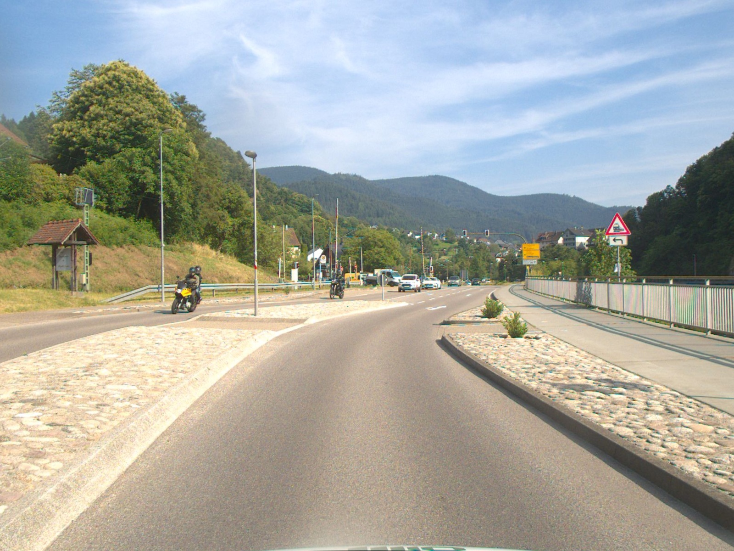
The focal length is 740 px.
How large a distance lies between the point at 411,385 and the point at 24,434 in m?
5.70

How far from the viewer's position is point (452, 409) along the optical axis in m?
8.53

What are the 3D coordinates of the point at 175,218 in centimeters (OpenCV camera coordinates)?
(-1856, -525, 7168)

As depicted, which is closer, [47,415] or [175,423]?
[47,415]

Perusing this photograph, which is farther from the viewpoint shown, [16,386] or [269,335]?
[269,335]

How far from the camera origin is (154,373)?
32.6 ft

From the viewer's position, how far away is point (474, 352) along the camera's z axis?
14.3 metres

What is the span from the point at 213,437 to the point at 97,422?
101 centimetres

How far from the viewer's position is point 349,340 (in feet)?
64.8

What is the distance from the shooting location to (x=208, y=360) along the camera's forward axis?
12140mm

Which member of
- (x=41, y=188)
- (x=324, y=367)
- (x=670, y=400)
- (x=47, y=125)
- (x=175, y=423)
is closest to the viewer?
(x=175, y=423)

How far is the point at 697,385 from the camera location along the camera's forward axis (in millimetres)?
9227

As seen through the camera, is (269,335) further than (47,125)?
No

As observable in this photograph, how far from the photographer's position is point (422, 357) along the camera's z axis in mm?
14761

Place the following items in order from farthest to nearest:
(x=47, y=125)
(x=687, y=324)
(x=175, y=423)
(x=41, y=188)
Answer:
(x=47, y=125)
(x=41, y=188)
(x=687, y=324)
(x=175, y=423)

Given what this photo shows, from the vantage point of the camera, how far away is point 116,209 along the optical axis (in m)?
65.8

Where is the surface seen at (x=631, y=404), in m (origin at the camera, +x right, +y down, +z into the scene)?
(2.81, 1.31, 7.89)

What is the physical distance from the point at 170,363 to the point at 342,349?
5.76 meters

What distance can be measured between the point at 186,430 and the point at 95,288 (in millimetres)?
48794

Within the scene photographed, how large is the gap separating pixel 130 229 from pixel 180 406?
66060 millimetres

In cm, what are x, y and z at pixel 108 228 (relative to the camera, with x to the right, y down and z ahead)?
(-2319, -398, 6656)

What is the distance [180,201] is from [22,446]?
66.9 metres

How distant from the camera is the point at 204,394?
30.6 ft
